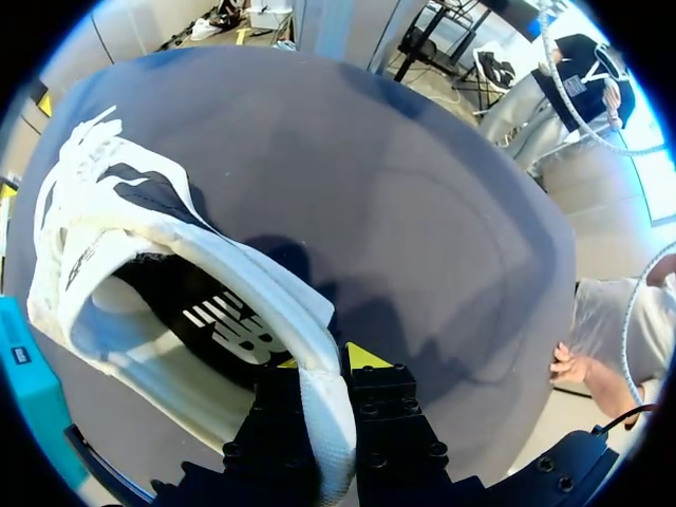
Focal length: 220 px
depth of the spot at 487,267
Use a full sentence.
The distance between the lens and the spot at 487,267 is 23.9 cm.
In this picture, how far from the camera is the spot at 370,348? Use a full sentence.
The camera is separated from the spot at 370,348 by 19.8 cm.
Looking at this photo, what's the depth of the spot at 353,376? Use a full sentence.
The spot at 353,376 has a depth from the camera of 8.2 cm.
Taking 33 cm as the threshold, is the spot at 220,216 beyond it from the camera? Write 1 for yes and 0 for no.
0
For this photo, is the spot at 265,211 or the spot at 467,319 closer to the camera? Use a full sentence.
Between the spot at 265,211 and the spot at 467,319, the one that comes first in depth is the spot at 265,211.
In three-dimensional space, how far apart are the spot at 220,216 and the spot at 487,267? Use a full sentence.
The spot at 220,216 and the spot at 487,267 sit about 31.0 cm from each other.
